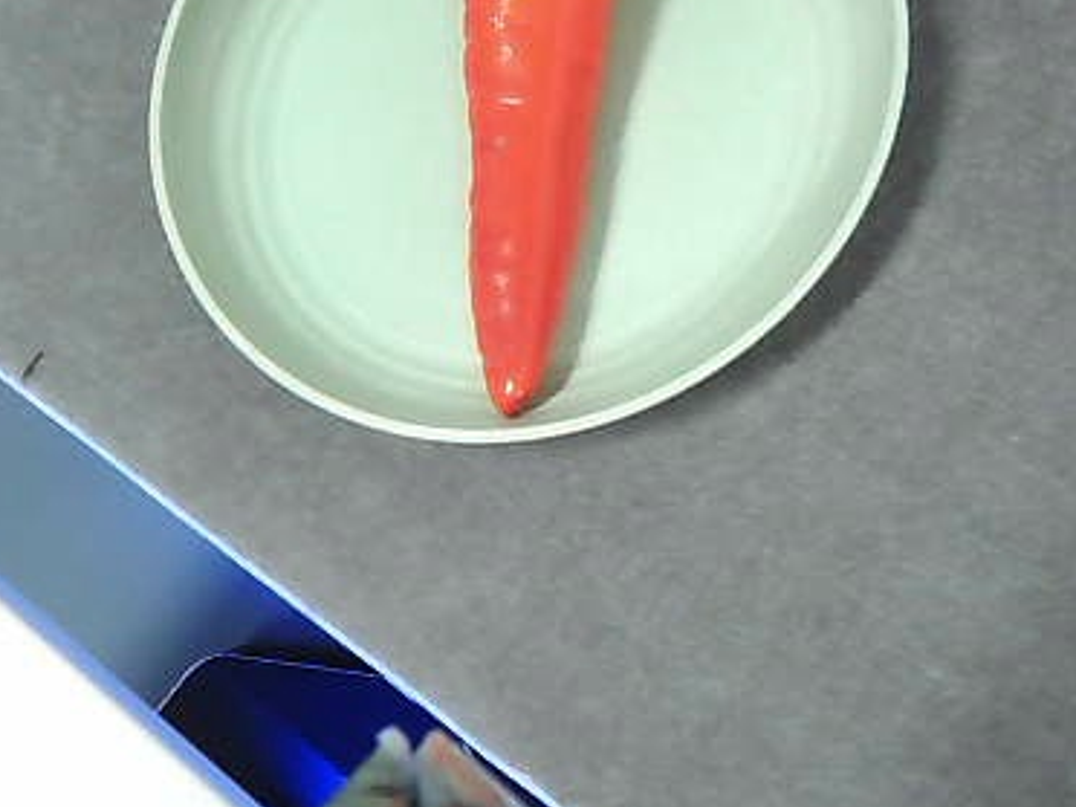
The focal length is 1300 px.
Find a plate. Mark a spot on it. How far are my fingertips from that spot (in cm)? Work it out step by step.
Where the fingertips would meet: at (415, 776), depth ≈ 13.4 cm
Plate: at (308, 102), depth ≈ 38.0 cm
Ahead = object depth - fingertip depth = 38.0 - 13.4 = 24.6 cm
Right of the fingertips ≈ -3.2 cm
Down from the fingertips ≈ -14.9 cm
Distance = √(ahead² + right² + down²) = √(24.6² + (-3.2)² + (-14.9)²) = 28.9 cm
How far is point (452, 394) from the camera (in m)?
0.34
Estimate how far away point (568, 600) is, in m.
0.34
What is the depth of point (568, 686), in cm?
33.2
